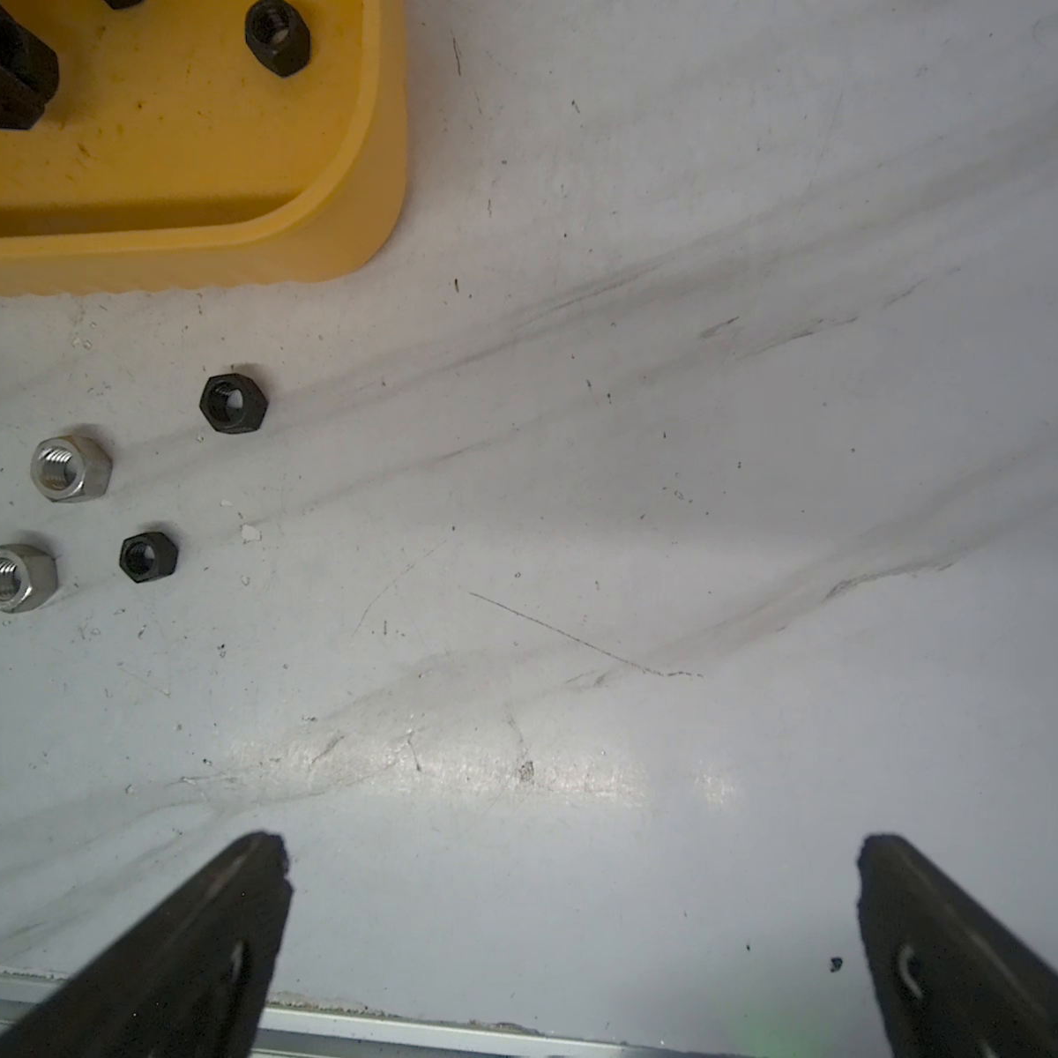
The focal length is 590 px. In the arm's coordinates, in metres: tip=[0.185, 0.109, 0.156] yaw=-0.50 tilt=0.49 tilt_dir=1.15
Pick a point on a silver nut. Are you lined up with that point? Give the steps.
Silver nut: pixel (68, 465)
Going straight down, the gripper lands at: (591, 673)
Error right in the image ≈ -0.222 m
Error up in the image ≈ 0.078 m
Image right, in the arm's axes = (cos(yaw), sin(yaw)) = (cos(-0.50), sin(-0.50)) = (0.878, -0.479)
Image up, in the arm's axes = (-sin(yaw), cos(yaw)) = (0.479, 0.878)
Move = error right × image right + error up × image up = -0.222 × (0.878, -0.479) + 0.078 × (0.479, 0.878) = (-0.158, 0.175) m
Target = tip + move = (0.185, 0.109) + (-0.158, 0.175) = (0.027, 0.284) m
Length of the move = √((-0.158)² + 0.175²) = 0.236 m
Lined up (within 0.02 m)? 0.236 ≥ 0.02, so no
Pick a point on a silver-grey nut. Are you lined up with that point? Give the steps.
Silver-grey nut: pixel (15, 570)
Going straight down, the gripper lands at: (591, 673)
Error right in the image ≈ -0.245 m
Error up in the image ≈ 0.036 m
Image right, in the arm's axes = (cos(yaw), sin(yaw)) = (cos(-0.50), sin(-0.50)) = (0.878, -0.479)
Image up, in the arm's axes = (-sin(yaw), cos(yaw)) = (0.479, 0.878)
Move = error right × image right + error up × image up = -0.245 × (0.878, -0.479) + 0.036 × (0.479, 0.878) = (-0.198, 0.149) m
Target = tip + move = (0.185, 0.109) + (-0.198, 0.149) = (-0.013, 0.258) m
Length of the move = √((-0.198)² + 0.149²) = 0.248 m
Lined up (within 0.02 m)? 0.248 ≥ 0.02, so no
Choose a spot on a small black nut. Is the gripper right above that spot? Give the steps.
Small black nut: pixel (279, 38)
Going straight down, the gripper lands at: (591, 673)
Error right in the image ≈ -0.127 m
Error up in the image ≈ 0.237 m
Image right, in the arm's axes = (cos(yaw), sin(yaw)) = (cos(-0.50), sin(-0.50)) = (0.878, -0.479)
Image up, in the arm's axes = (-sin(yaw), cos(yaw)) = (0.479, 0.878)
Move = error right × image right + error up × image up = -0.127 × (0.878, -0.479) + 0.237 × (0.479, 0.878) = (0.002, 0.269) m
Target = tip + move = (0.185, 0.109) + (0.002, 0.269) = (0.187, 0.378) m
Length of the move = √(0.002² + 0.269²) = 0.269 m
Lined up (within 0.02 m)? 0.269 ≥ 0.02, so no
